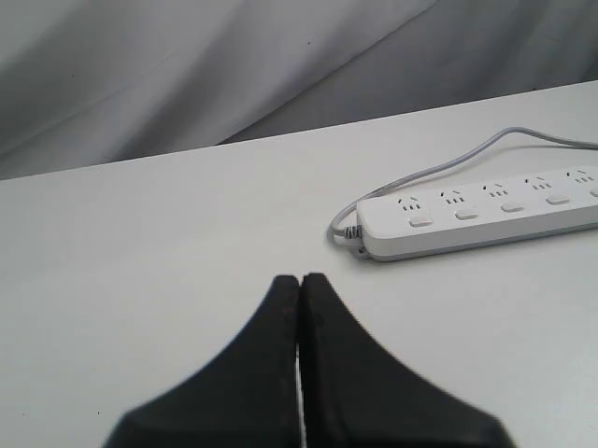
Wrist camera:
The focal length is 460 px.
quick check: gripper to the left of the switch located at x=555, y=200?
yes
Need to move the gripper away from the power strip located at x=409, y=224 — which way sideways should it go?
left
